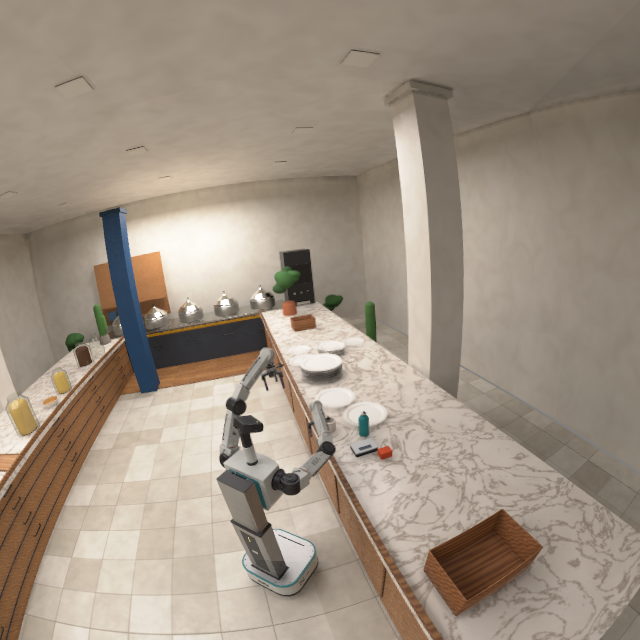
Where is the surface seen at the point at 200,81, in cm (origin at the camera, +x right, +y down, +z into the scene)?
(-102.4, -204.3, 195.1)

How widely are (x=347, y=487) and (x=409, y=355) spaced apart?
2085mm

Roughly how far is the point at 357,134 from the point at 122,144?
3.354m

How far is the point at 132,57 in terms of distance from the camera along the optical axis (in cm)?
129.9

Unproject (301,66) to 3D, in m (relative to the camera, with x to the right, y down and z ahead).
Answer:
(-0.156, -2.144, 1.993)

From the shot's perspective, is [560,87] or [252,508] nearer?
[252,508]

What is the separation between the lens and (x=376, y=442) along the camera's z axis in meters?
2.273

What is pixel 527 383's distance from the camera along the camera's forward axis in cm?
368.1

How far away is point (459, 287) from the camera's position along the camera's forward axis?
9.915 feet

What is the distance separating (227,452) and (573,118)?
4606mm

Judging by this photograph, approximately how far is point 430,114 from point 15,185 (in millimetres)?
5336

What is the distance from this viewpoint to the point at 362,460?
2092 mm

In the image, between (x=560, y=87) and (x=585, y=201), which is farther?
(x=585, y=201)

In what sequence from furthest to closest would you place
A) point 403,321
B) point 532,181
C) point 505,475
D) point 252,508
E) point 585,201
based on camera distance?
point 403,321 > point 532,181 > point 585,201 > point 505,475 > point 252,508

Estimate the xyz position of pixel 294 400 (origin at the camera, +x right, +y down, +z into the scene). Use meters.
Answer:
(-0.332, 1.049, 3.922)

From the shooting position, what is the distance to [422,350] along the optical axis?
3.259 m

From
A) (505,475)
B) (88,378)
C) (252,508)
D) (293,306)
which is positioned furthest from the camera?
(293,306)

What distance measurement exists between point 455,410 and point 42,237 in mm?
9771

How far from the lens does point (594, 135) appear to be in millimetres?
1921

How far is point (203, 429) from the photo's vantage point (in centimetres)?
407.3

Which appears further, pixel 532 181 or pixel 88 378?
pixel 88 378

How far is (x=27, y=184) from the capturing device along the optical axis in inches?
105.24

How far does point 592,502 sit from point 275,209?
8042mm
